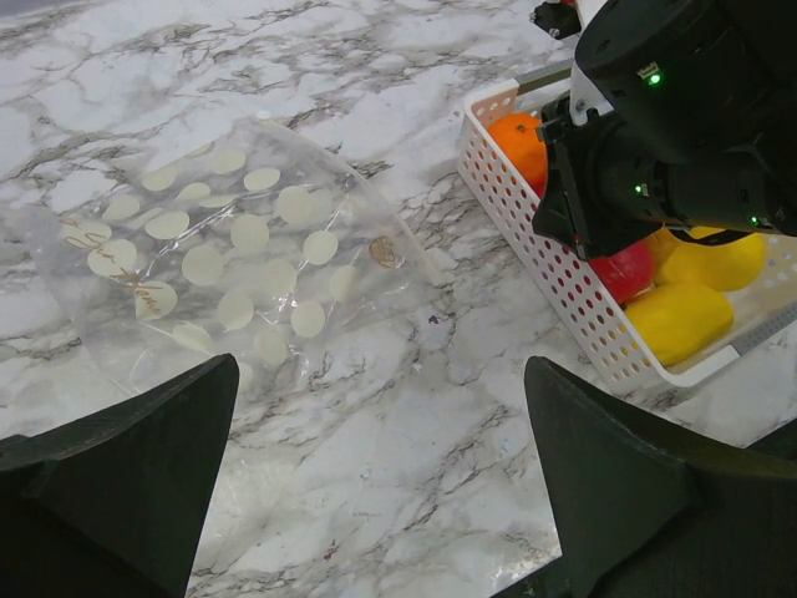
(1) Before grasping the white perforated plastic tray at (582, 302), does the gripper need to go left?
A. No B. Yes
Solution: A
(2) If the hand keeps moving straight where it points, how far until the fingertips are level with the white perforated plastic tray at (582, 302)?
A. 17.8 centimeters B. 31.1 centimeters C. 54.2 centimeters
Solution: A
